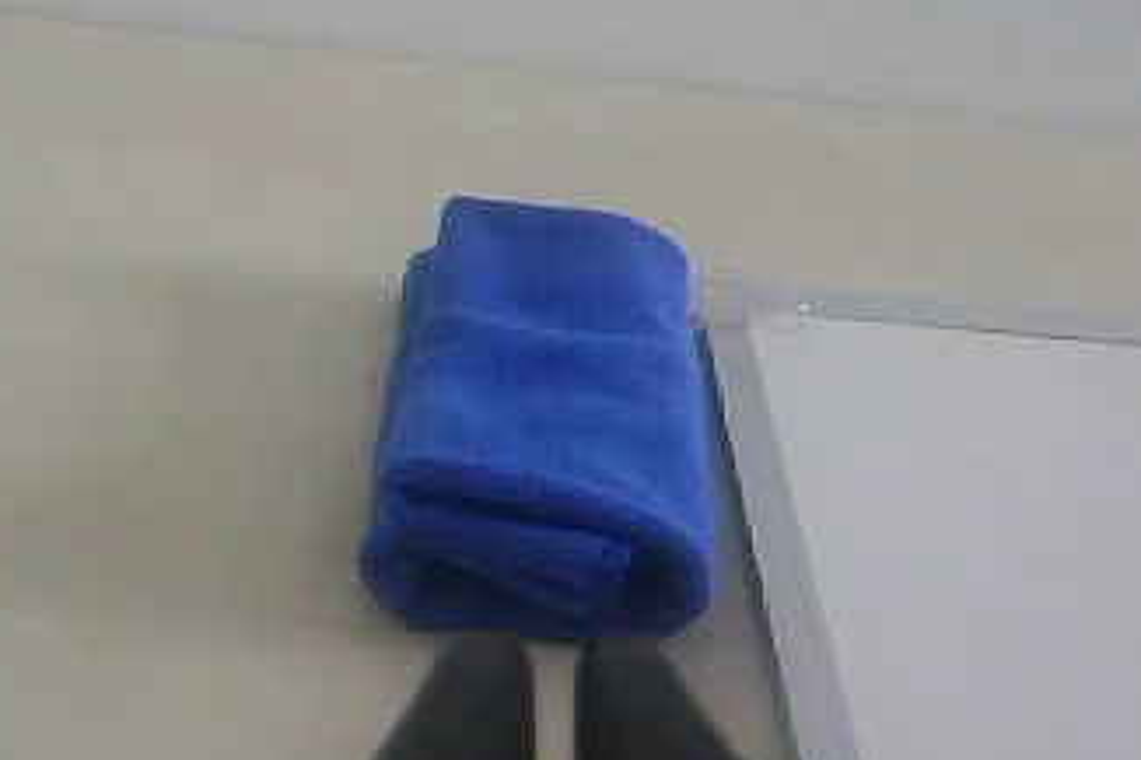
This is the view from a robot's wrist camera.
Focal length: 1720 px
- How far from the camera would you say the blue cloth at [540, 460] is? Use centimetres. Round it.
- approx. 39 centimetres
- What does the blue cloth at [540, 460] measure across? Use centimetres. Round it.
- approx. 8 centimetres
